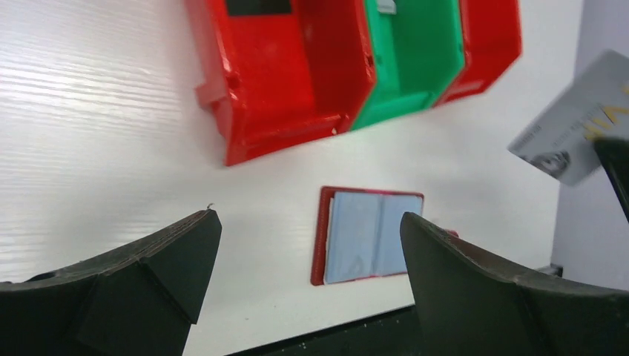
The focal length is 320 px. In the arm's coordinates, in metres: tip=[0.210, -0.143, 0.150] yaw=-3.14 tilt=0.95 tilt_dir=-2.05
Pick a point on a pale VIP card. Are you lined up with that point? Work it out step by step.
Pale VIP card: at (586, 115)
Going straight down, the gripper lands at: (222, 188)
Offset right in the picture ≈ 0.187 m
Offset up in the picture ≈ 0.056 m
Picture right, in the arm's axes = (cos(yaw), sin(yaw)) = (cos(-3.14), sin(-3.14)) = (-1.000, -0.002)
Picture up, in the arm's axes = (-sin(yaw), cos(yaw)) = (0.002, -1.000)
Move = offset right × picture right + offset up × picture up = 0.187 × (-1.000, -0.002) + 0.056 × (0.002, -1.000) = (-0.187, -0.056) m
Goal = tip + move = (0.210, -0.143) + (-0.187, -0.056) = (0.023, -0.199) m
Length of the move = √((-0.187)² + (-0.056)²) = 0.195 m
Lined up (within 0.02 m)? 0.195 ≥ 0.02, so no
